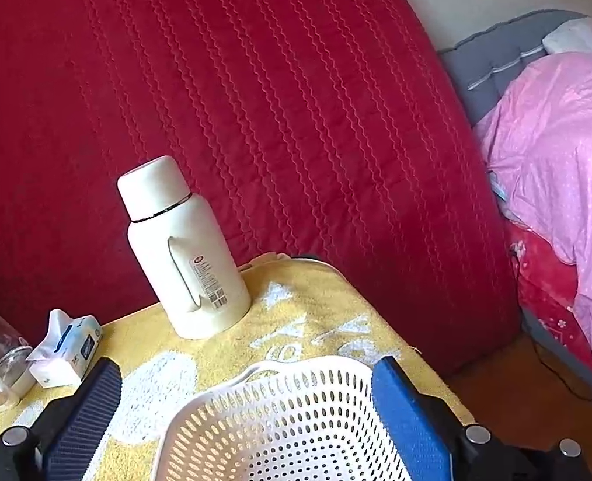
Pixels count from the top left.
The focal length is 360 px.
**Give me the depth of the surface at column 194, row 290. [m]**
Somewhere near 0.446 m.

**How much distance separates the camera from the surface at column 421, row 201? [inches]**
It's about 40.8 in away.

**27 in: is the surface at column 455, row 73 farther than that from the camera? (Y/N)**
Y

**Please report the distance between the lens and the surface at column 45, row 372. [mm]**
It's 431 mm away.

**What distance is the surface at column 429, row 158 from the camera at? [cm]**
Somewhere near 103.5 cm.

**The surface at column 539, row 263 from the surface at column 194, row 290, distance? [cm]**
Just about 106.3 cm.

